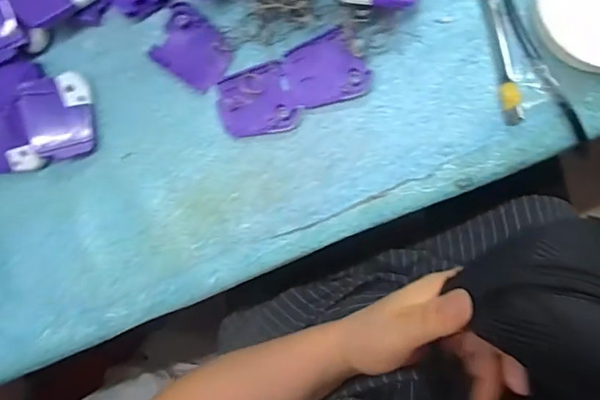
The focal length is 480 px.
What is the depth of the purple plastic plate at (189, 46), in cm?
37.4
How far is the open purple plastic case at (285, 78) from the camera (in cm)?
37.0
